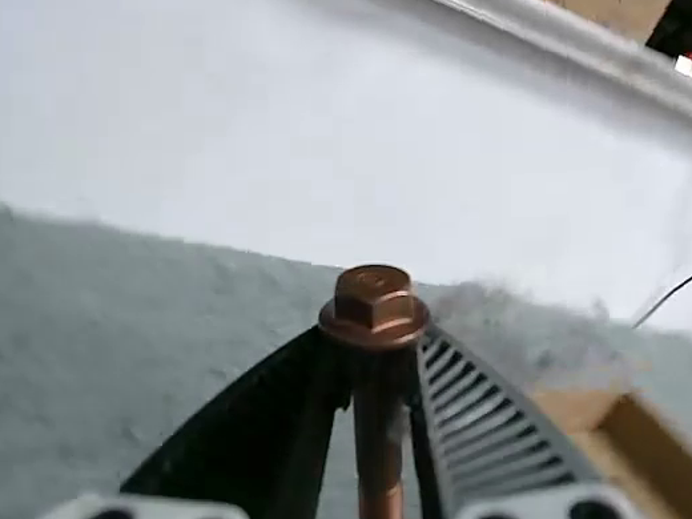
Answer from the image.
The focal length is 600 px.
depth order the spot at pixel column 312, row 31 vs the spot at pixel column 608, row 80 - farther = The spot at pixel column 608, row 80.
the spot at pixel column 125, row 181 camera range = 422 millimeters.
less depth (the spot at pixel column 636, row 434 vs the spot at pixel column 596, row 514) = The spot at pixel column 596, row 514.
the spot at pixel column 237, row 213 distance from viewpoint = 462 millimeters.
the spot at pixel column 133, row 83 depth value = 395 millimeters.
real distance the spot at pixel column 237, row 213 to the spot at pixel column 596, row 514 = 409 millimeters.
